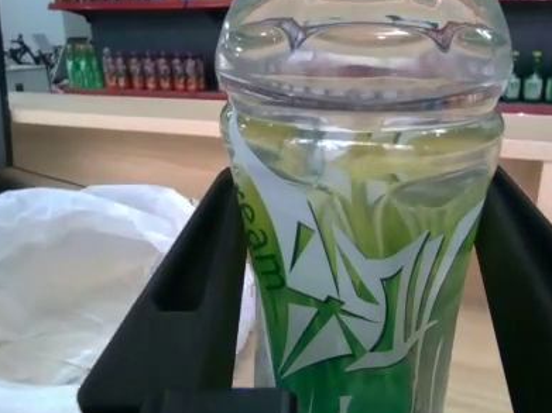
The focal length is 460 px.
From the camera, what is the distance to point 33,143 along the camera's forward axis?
2.779ft

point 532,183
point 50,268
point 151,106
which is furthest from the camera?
point 151,106

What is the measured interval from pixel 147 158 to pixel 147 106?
10.5 cm

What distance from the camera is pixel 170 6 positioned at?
2089mm

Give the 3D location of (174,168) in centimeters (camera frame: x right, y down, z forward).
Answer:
(-15.9, -6.1, 75.3)

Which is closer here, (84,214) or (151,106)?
(84,214)

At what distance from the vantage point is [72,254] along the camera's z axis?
538mm

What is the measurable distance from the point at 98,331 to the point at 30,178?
1.608ft

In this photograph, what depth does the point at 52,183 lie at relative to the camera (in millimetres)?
856

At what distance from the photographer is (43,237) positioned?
0.511 meters

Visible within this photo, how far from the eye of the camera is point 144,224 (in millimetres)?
537

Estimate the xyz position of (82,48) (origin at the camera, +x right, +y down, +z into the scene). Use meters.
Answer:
(-0.912, -0.755, 2.273)

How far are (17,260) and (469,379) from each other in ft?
1.499

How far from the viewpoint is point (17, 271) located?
506mm

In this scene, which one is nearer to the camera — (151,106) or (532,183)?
(532,183)

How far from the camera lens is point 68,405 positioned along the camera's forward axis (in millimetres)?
365

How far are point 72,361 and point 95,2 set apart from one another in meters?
2.159

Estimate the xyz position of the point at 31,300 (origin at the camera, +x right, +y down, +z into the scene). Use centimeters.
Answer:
(-25.3, 9.9, 51.6)

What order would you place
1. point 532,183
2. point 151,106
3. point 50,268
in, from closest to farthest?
point 532,183 < point 50,268 < point 151,106

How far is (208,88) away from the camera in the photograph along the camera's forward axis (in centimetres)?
221.0

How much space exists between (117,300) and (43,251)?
0.309 feet

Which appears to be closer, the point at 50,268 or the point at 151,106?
the point at 50,268

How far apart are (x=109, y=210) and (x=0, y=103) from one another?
0.294 metres
